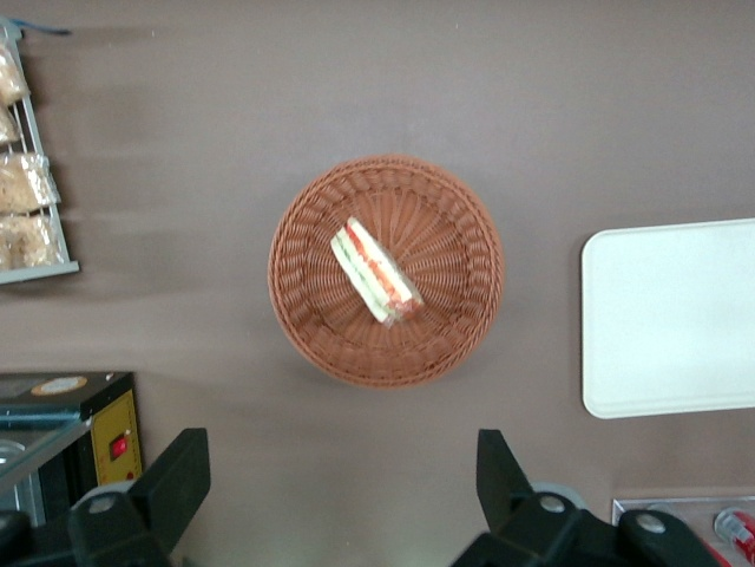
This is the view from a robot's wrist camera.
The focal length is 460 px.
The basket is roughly 293 mm across.
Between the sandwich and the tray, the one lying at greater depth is the tray.
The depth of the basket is 595 mm.
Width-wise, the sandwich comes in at 53 mm.
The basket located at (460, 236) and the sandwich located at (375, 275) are 148 mm apart.
